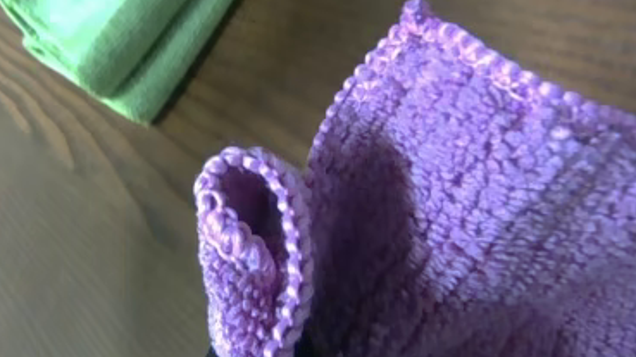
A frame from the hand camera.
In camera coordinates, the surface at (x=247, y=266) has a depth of 76 mm.
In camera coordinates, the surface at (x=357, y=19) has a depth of 214 mm.
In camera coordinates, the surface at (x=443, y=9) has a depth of 196 mm.
